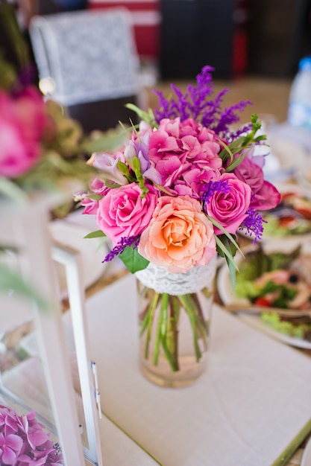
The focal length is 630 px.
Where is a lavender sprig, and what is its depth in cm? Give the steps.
Location: (200, 105)
Edge pixels: (159, 99), (242, 110)
Apparent size = sqrt((242 - 159)^2 + (110 - 99)^2) = 84 px
Real size ≈ 8.9 cm
Depth = focal length * real size / apparent size = 630 * 8.9 / 84 = 66.8 cm
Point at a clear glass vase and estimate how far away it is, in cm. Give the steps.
Location: (174, 323)
Edge pixels: (169, 385), (180, 274)
Apparent size = sqrt((180 - 169)^2 + (385 - 274)^2) = 112 px
Real size ≈ 12.4 cm
Depth = focal length * real size / apparent size = 630 * 12.4 / 112 = 69.8 cm
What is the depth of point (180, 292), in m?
0.661
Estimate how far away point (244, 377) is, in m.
0.744
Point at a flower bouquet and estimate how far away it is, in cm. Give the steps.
Location: (180, 209)
Edge pixels: (164, 383), (206, 66)
Apparent size = sqrt((206 - 164)^2 + (383 - 66)^2) = 320 px
Real size ≈ 30.5 cm
Depth = focal length * real size / apparent size = 630 * 30.5 / 320 = 60.0 cm
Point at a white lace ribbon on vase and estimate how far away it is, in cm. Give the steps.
Location: (178, 279)
Edge pixels: (139, 281), (214, 276)
Apparent size = sqrt((214 - 139)^2 + (281 - 276)^2) = 75 px
Real size ≈ 7.8 cm
Depth = focal length * real size / apparent size = 630 * 7.8 / 75 = 65.5 cm
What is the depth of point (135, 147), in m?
0.589
